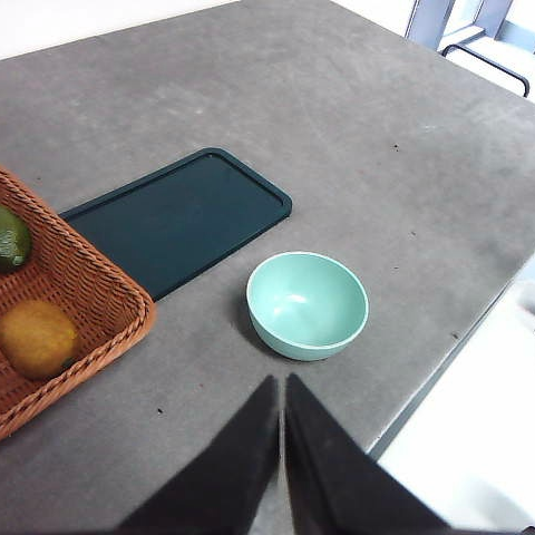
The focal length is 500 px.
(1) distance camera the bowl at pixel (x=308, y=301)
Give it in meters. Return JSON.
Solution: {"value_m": 0.530}
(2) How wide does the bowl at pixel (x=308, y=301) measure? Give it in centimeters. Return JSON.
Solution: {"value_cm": 11.5}
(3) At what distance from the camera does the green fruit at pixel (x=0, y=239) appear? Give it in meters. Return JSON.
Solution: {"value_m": 0.472}
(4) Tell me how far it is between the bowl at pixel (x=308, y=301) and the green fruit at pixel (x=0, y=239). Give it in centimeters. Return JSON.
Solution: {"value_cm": 30.1}
